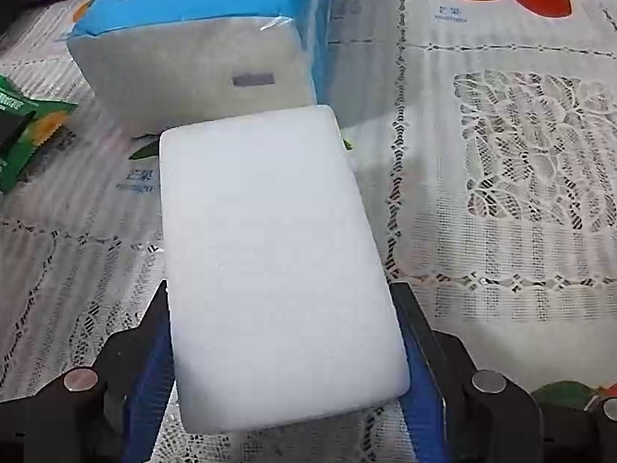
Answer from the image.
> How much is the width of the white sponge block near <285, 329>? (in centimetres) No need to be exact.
5 centimetres.
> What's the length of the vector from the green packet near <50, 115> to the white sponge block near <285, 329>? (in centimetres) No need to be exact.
17 centimetres.
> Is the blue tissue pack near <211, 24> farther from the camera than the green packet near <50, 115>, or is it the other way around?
The green packet.
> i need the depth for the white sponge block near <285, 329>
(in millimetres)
91 millimetres.
